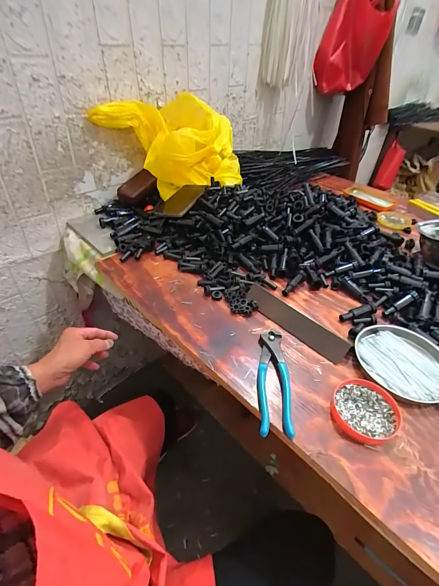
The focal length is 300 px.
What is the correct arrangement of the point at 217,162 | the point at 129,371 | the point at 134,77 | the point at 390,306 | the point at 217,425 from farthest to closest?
the point at 129,371 → the point at 217,425 → the point at 217,162 → the point at 134,77 → the point at 390,306

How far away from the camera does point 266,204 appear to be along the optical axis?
73.5 centimetres

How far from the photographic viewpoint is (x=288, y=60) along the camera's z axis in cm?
93.9

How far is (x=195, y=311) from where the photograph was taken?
0.53 metres

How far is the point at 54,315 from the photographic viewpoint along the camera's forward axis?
900mm

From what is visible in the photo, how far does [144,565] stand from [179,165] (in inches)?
31.27

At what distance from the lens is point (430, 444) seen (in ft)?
1.21

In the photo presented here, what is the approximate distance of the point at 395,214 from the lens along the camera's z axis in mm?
871

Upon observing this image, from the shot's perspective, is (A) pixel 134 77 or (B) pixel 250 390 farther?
(A) pixel 134 77

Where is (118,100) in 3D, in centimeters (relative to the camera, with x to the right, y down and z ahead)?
(-24.9, -47.1, 74.0)

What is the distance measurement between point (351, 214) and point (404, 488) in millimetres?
556

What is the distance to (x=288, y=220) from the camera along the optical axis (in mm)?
688

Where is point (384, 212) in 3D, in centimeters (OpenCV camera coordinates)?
(48.1, -23.6, 88.1)

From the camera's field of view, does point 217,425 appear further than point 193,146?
Yes

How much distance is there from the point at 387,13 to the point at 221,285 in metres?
1.00

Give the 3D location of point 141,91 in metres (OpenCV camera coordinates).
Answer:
(-0.206, -0.530, 0.792)

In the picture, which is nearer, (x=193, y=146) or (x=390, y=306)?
(x=390, y=306)

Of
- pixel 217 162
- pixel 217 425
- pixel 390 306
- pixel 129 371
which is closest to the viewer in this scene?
pixel 390 306

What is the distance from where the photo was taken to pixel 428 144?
2.27 metres

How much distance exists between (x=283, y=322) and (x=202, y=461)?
81.1cm

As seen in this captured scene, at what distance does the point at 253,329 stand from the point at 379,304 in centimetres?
24.6

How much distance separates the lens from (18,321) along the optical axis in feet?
2.71

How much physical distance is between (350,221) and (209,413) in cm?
90.8
